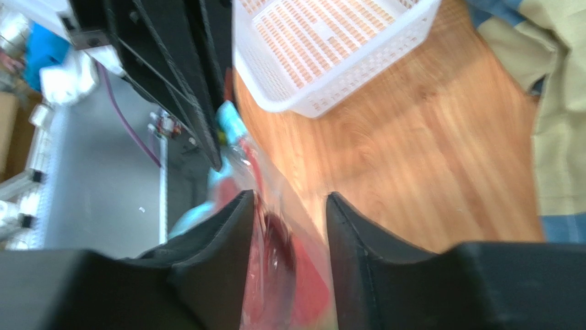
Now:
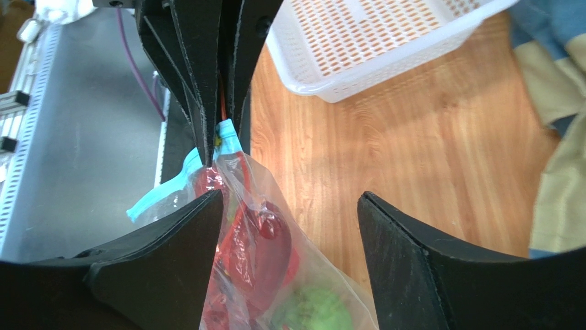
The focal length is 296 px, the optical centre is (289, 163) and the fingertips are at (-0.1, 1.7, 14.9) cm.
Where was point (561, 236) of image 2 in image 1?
[570, 196]
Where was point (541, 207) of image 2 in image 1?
[541, 171]
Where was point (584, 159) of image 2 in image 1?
[570, 112]
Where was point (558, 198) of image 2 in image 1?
[555, 157]
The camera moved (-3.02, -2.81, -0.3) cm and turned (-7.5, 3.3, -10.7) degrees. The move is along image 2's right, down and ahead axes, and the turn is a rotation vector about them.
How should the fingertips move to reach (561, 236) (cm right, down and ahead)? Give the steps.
Same point in image 1: (570, 196)
Lens distortion: small
Corrected for the turn = (570, 196) rotated by (7.5, -3.3, 10.7) degrees = (529, 203)
Parallax in y = 203 - 236 = -33 px
Pixels from centre = 203 - 163 = 40 px
Depth = (focal length * move down - pixels from centre * move ahead) / parallax = (296 * (-2.81) - 40 * (-0.3)) / (-33) = (-831.76 - (-12)) / (-33) = -819.76 / (-33) = 24.8 cm
Right of the camera ≈ 23.1 cm
Down from the camera ≈ 6.1 cm
Offset = (right, down, depth) - fingertips = (23.1, 6.1, 24.8) - (-0.1, 1.7, 14.9) = (23.2, 4.4, 9.9) cm
Would the fingertips close on that exact spot? no
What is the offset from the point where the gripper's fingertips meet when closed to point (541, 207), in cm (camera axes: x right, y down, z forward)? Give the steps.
Same point in image 1: (541, 171)
Lens distortion: small
Corrected for the turn = (541, 171) rotated by (7.5, -3.3, 10.7) degrees = (510, 176)
Parallax in x = 510 - 541 = -31 px
Pixels from centre = 510 - 289 = 221 px
Depth = (focal length * move right - pixels from centre * move ahead) / parallax = (296 * (-3.02) - 221 * (-0.3)) / (-31) = (-893.92 - (-66.3)) / (-31) = -827.62 / (-31) = 26.7 cm
Right of the camera ≈ 23.1 cm
Down from the camera ≈ 4.0 cm
Offset = (right, down, depth) - fingertips = (23.1, 4.0, 26.7) - (-0.1, 1.7, 14.9) = (23.2, 2.3, 11.8) cm
Would the fingertips close on that exact spot? no
